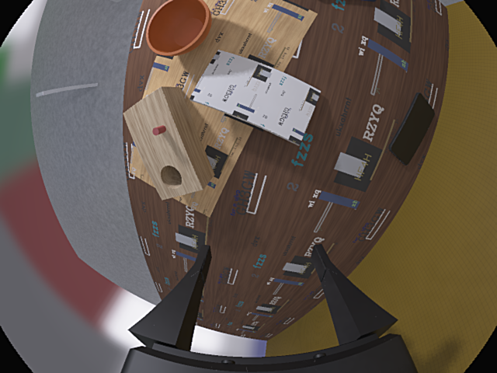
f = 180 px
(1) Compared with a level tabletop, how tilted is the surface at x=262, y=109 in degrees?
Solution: approximately 23°
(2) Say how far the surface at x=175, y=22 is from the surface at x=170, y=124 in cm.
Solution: approximately 19.8 centimeters
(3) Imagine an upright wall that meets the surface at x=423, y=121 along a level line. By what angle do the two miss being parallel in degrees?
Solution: approximately 90°
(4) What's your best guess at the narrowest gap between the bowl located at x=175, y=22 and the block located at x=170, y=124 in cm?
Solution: approximately 5.1 centimeters
